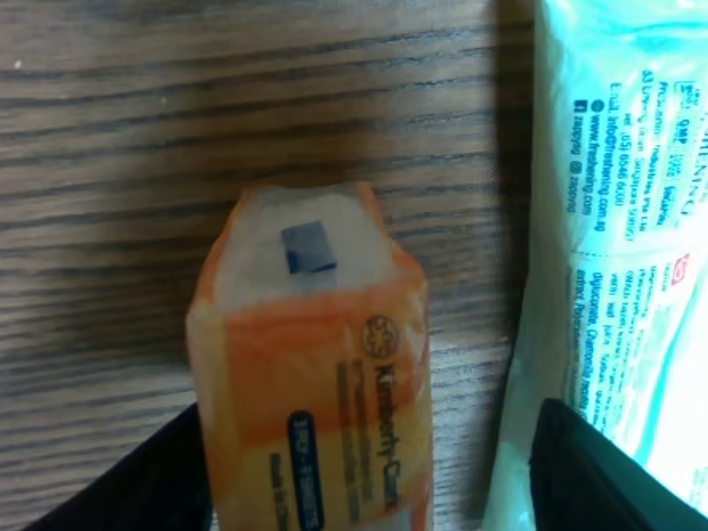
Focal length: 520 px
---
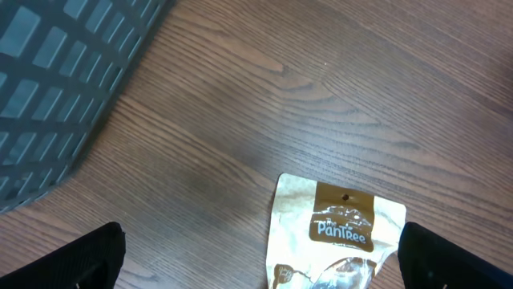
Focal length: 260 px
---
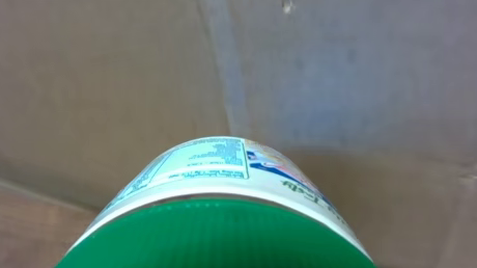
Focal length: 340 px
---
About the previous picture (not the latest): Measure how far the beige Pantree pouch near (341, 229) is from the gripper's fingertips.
215 mm
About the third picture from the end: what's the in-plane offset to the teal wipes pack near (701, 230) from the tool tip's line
Right by 55 mm and up by 37 mm
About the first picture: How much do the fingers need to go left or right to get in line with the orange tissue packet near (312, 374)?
Left by 5 mm
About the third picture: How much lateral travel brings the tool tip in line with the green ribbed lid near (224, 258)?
Right by 1 mm
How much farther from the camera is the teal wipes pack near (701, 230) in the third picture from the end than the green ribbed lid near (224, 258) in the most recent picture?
28 mm
